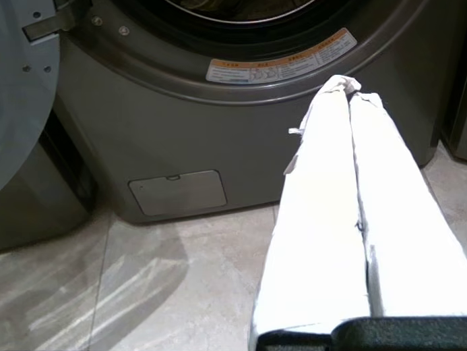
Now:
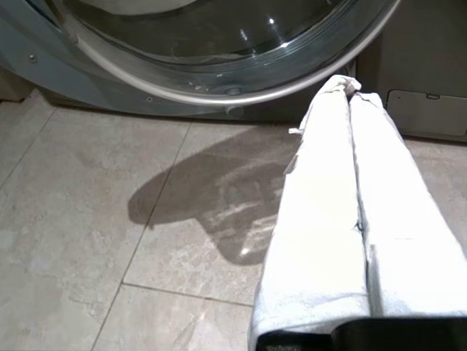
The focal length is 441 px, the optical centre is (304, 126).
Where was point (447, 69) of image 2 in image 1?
[170, 150]
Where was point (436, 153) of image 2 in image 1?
[207, 228]
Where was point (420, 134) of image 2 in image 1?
[187, 214]
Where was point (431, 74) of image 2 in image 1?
[158, 158]
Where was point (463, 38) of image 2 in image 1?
[167, 119]
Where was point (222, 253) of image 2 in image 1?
out of view
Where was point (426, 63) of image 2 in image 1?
[146, 149]
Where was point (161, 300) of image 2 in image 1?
out of view
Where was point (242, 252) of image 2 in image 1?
out of view
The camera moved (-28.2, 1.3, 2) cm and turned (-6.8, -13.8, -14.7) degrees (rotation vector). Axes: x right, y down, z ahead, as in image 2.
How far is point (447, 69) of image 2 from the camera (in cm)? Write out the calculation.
Same point in image 1: (170, 150)
Lens distortion: small
Without the rotation = (170, 150) rotated by (6.8, 13.8, 14.7) degrees = (284, 78)
Disparity in x = 284 - 447 = -163 px
Pixels from centre = 284 - 304 = -20 px
Depth = (focal length * move right - pixels from centre * move ahead) / disparity = (441 * (-28.2) - (-20) * 2) / (-163) = (-12436.2 - (-40)) / (-163) = -12396.2 / (-163) = 76.1 cm
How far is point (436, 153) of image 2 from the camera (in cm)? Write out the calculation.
Same point in image 1: (207, 228)
Lens distortion: small
Without the rotation = (207, 228) rotated by (6.8, 13.8, 14.7) degrees = (299, 159)
Disparity in x = 299 - 436 = -137 px
Pixels from centre = 299 - 304 = -5 px
Depth = (focal length * move right - pixels from centre * move ahead) / disparity = (441 * (-28.2) - (-5) * 2) / (-137) = (-12436.2 - (-10)) / (-137) = -12426.2 / (-137) = 90.7 cm
